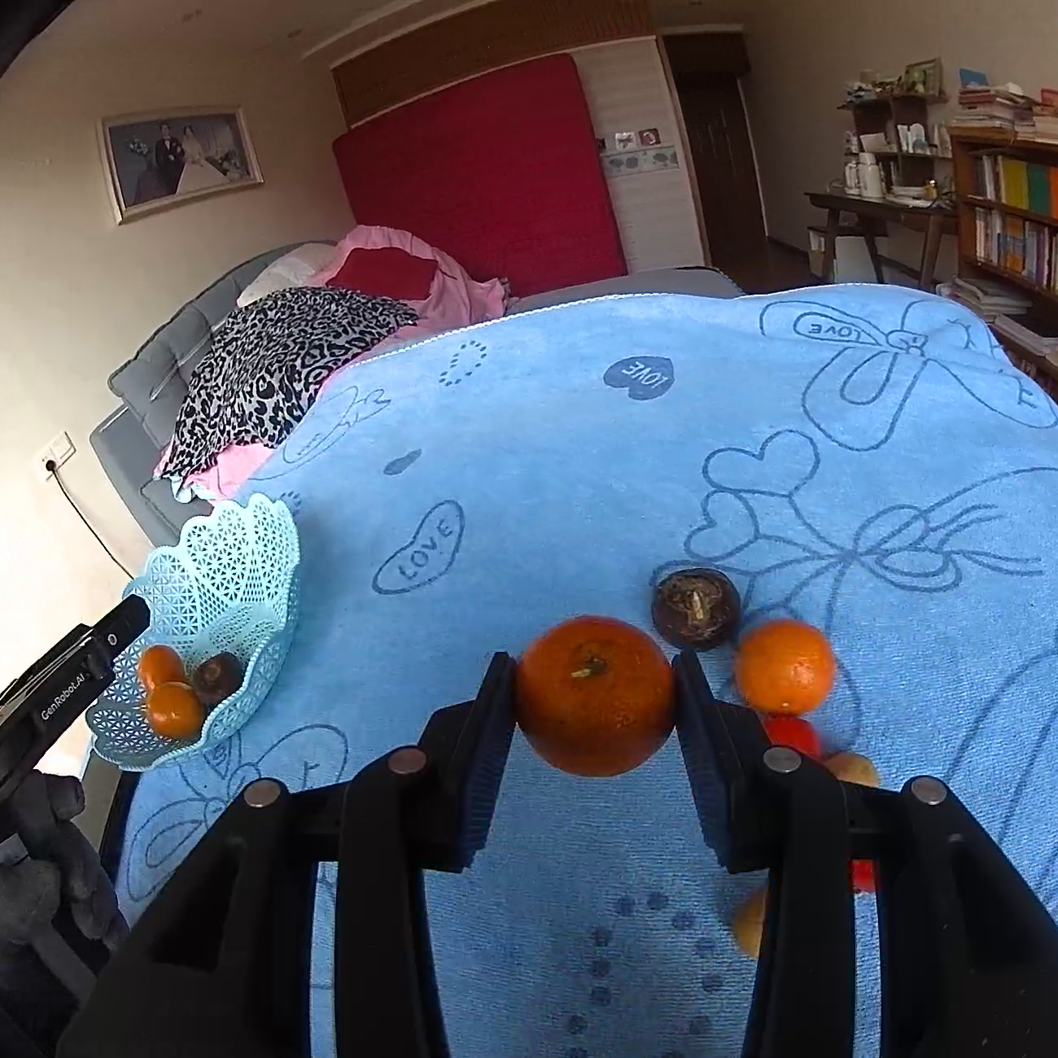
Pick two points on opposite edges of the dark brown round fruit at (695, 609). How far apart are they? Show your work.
Actual span ≈ 3.9 cm
Edges: (651, 609), (741, 609)
Apparent span = 741 - 651 = 90 px
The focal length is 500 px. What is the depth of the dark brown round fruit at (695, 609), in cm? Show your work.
Distance from the camera = focal length · actual span / apparent span = 500 · 3.9 / 90 = 21.7 cm
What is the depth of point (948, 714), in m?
0.16
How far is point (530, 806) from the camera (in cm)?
17.7
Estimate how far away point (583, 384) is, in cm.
42.7
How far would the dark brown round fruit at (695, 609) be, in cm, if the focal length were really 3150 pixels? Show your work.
Distance from the camera = focal length · actual span / apparent span = 3150 · 3.9 / 90 = 136.5 cm
